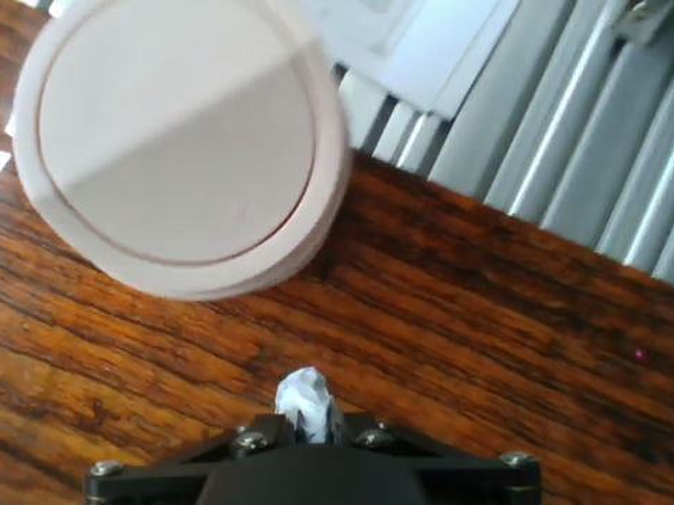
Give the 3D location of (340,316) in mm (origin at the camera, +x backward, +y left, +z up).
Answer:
(-405, -2, -41)

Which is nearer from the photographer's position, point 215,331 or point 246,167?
point 246,167

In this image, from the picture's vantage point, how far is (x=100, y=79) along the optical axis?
0.801 feet

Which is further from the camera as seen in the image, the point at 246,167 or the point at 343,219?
the point at 343,219

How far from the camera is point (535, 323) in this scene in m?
0.405

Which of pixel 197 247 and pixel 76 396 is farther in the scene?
pixel 76 396

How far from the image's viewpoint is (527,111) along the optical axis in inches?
16.35

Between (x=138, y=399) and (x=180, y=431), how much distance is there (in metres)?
0.034

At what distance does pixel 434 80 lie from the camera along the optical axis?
1.356ft

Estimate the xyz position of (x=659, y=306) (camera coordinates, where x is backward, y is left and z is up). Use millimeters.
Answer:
(-406, -203, -34)

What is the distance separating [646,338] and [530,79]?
181mm

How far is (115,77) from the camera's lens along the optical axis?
0.802 ft

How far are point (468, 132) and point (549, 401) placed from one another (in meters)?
0.179

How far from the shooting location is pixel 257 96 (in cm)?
25.1

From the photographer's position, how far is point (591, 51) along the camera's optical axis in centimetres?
41.8

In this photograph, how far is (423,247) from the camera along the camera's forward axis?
1.339 feet

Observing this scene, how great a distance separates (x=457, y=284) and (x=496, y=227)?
0.044 meters

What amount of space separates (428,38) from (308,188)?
0.203 meters

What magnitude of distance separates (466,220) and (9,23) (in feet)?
1.074

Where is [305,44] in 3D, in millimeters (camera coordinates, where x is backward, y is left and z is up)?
(-248, 12, 82)

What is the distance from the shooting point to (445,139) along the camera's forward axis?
0.414 metres
